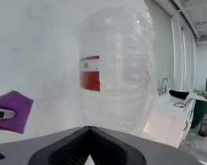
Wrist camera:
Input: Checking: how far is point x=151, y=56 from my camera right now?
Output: about 294 mm
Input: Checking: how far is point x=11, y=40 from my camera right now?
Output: about 407 mm
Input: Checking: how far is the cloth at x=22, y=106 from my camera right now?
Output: about 233 mm
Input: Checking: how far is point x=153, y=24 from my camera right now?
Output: about 1383 mm
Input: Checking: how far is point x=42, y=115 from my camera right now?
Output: about 561 mm
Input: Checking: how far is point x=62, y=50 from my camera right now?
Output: about 596 mm
